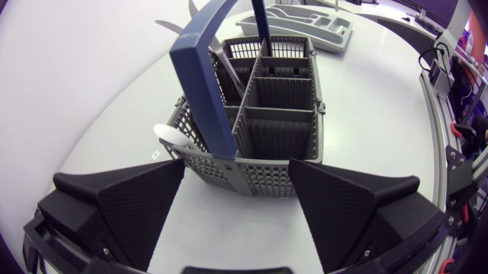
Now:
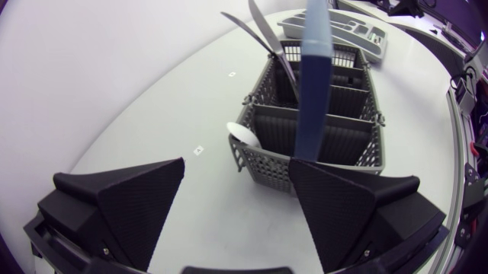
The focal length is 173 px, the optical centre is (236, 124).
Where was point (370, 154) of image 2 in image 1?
[310, 146]
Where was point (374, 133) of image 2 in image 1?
[313, 123]
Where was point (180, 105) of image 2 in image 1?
[141, 113]
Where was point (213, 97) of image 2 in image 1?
[171, 102]
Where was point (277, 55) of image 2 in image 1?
[216, 54]
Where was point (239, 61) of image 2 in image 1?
hidden
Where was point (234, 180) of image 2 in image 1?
[187, 181]
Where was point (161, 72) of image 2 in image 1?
[126, 82]
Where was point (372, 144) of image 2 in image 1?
[311, 135]
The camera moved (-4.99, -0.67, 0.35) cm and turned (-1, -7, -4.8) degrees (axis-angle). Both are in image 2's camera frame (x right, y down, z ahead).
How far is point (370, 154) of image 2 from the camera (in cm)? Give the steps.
Match in image 1: (310, 146)
Lens distortion: too large to triangulate
Depth by eye ~ 13.5 cm
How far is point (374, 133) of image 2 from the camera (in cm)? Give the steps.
Match in image 1: (313, 123)
Lens distortion: too large to triangulate
Depth by eye ~ 13.4 cm
